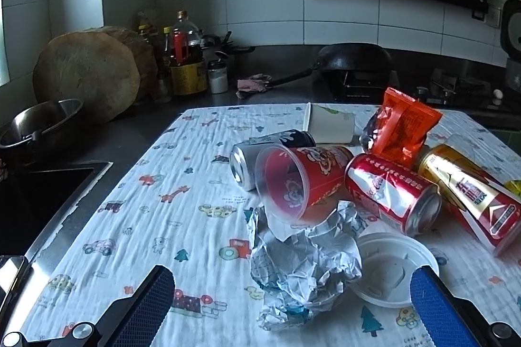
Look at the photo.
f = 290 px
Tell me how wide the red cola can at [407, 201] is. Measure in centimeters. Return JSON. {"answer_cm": 6.1}
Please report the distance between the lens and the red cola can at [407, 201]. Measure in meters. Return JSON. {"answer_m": 0.283}
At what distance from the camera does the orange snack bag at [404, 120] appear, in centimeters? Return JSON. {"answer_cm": 34.5}
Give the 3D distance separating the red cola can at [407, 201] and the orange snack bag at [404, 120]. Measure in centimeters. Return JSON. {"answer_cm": 12.0}
